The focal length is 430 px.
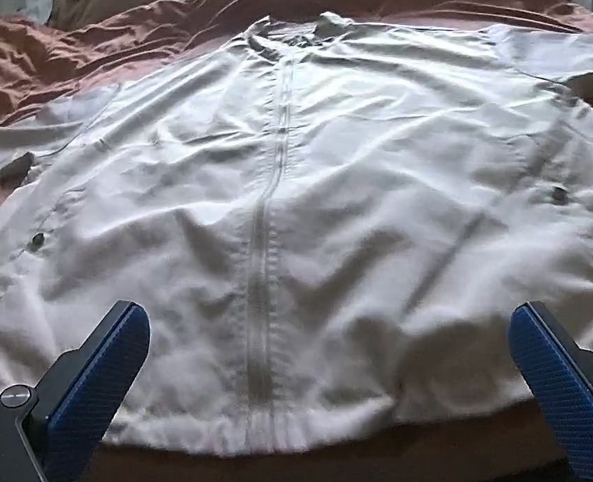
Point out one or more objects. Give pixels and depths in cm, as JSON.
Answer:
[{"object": "zip", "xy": [260, 242], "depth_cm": 30.4}]

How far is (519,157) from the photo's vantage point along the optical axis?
0.349 meters

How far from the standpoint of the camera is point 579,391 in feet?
0.229

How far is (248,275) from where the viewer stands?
0.933 ft

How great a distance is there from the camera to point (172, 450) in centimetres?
20.8

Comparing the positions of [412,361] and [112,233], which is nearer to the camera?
[412,361]

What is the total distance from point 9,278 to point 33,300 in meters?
0.054

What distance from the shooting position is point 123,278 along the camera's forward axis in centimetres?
30.8

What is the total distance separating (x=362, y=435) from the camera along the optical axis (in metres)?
0.196

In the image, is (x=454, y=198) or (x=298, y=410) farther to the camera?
(x=454, y=198)

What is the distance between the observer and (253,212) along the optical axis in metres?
0.329

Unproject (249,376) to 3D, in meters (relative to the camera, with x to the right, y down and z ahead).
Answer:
(-0.027, 0.076, 0.234)

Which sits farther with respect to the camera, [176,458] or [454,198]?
[454,198]

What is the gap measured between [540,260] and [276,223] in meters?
0.184

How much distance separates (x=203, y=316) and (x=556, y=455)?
229mm

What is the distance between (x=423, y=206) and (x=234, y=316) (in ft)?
0.512

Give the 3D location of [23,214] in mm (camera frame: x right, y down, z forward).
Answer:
(-299, -18, 405)

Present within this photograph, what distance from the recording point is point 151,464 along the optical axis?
21.0cm
